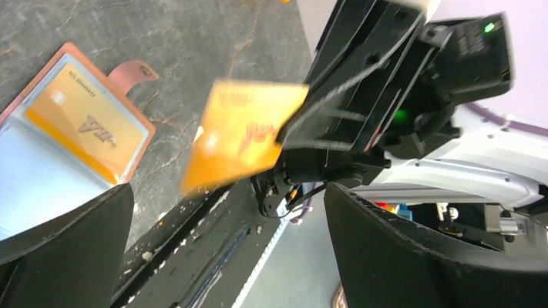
Scanning the photo from the right edge inward, does the gold card at pixel (x=250, y=107) show up later than the tan credit card at pixel (x=76, y=114)?
no
Switching this landscape shot to portrait by rotating it 90 degrees to the left, is the tan credit card at pixel (x=76, y=114) above or below the gold card at pixel (x=250, y=107)?
below
If a radar at the camera scanned the scene, which of the gold card at pixel (x=250, y=107) or the tan credit card at pixel (x=76, y=114) would give the longer echo delay?
the tan credit card
If depth is the z coordinate along the optical axis, pointing away from the lens, is the depth of the gold card at pixel (x=250, y=107) lower than that of the tan credit card at pixel (x=76, y=114)?
yes
